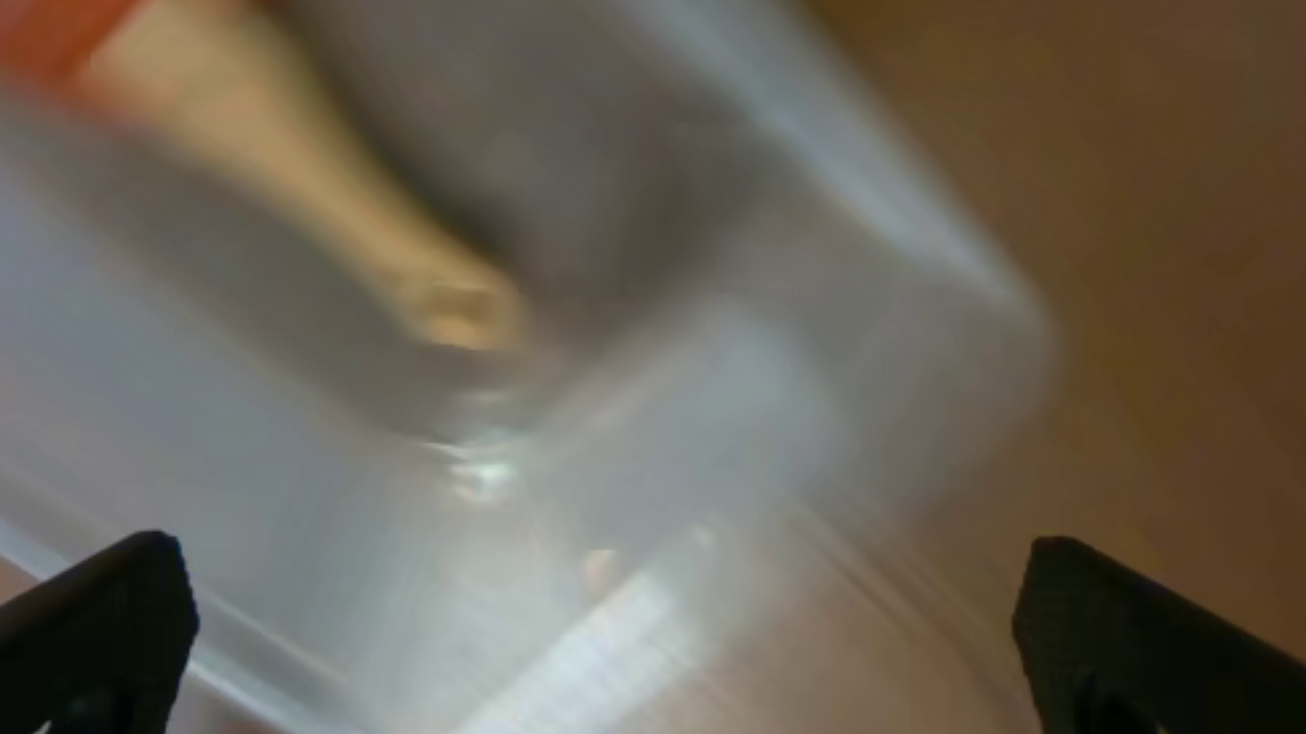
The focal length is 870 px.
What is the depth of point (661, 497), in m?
0.29
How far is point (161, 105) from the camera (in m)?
0.23
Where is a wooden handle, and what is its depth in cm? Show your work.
Position in the image: (196, 65)
Opposite edges: (132, 11), (521, 328)
Size in the image = √((521 − 132)² + (328 − 11)²) = 502 px
Physical size ≈ 13.6 cm
Distance = focal length × physical size ÷ size in the image = 870 × 13.6 ÷ 502 = 23.6 cm
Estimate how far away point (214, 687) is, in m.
0.32
